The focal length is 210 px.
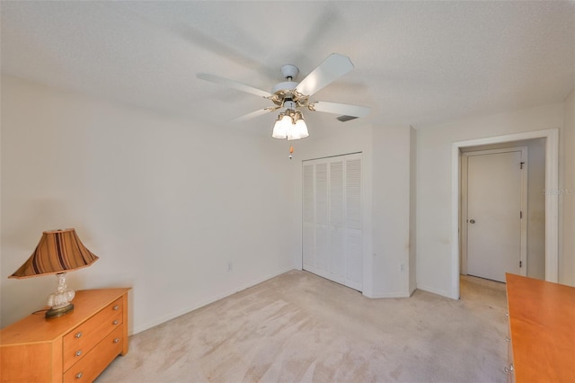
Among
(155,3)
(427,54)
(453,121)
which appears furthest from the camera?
(453,121)

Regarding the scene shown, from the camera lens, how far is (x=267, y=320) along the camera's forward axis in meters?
2.32

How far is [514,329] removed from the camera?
103 cm

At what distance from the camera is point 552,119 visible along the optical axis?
6.98ft

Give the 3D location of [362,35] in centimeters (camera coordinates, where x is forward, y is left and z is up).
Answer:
(118, -42, 86)

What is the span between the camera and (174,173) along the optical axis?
2439mm

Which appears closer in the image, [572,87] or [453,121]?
[572,87]

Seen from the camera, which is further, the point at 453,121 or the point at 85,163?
the point at 453,121

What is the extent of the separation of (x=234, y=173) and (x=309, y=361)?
2.28m

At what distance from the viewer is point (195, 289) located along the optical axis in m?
2.59

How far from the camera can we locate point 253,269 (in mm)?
3230

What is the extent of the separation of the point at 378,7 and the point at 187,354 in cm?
277

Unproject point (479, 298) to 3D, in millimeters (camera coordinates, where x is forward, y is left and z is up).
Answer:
(2762, -2497, -1386)

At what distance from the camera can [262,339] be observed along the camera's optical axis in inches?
79.9

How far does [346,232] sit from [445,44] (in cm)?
244

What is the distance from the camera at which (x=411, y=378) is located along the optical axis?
62.9 inches

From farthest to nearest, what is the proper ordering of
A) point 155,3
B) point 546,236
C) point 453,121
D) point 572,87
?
point 453,121 → point 546,236 → point 572,87 → point 155,3

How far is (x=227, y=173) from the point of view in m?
2.92

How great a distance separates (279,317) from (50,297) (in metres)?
1.93

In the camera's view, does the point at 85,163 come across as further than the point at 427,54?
Yes

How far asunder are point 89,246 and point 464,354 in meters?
3.45

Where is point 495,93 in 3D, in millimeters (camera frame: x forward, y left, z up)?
(1879, -1842, 871)

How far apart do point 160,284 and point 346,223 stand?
2492 mm
